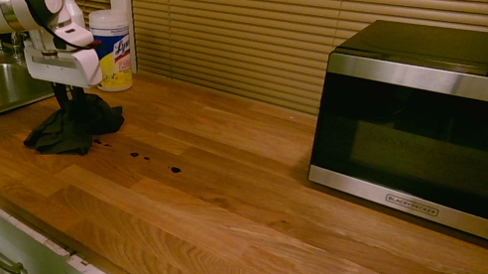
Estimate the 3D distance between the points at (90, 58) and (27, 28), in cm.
12.7
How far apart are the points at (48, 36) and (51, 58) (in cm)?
6.9
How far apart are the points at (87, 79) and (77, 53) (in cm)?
5.2
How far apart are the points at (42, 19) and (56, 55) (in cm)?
12.6
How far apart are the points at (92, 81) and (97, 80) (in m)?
0.013
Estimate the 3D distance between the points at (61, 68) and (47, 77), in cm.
6.7
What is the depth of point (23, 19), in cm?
64.7
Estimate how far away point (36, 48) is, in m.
0.768
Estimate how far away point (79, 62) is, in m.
0.745
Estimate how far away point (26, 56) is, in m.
0.844
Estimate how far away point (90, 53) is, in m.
0.761
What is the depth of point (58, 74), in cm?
81.3
